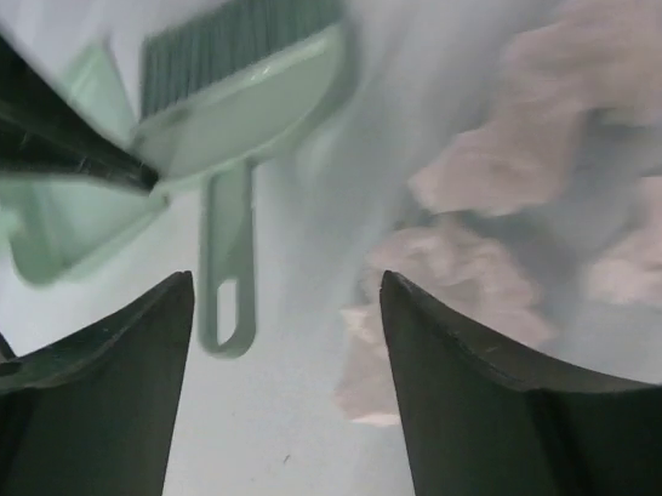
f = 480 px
how wide the thin pale green brush handle located at (x=227, y=258) is? (Unit: centimeters)
2.2
What's the distance from my viewpoint to the thin pale green brush handle located at (x=227, y=258)? (Unit: centimeters)
18.0
Give me the range from the camera to the pale green dustpan located at (x=62, y=226). (Unit: centimeters)
35.3
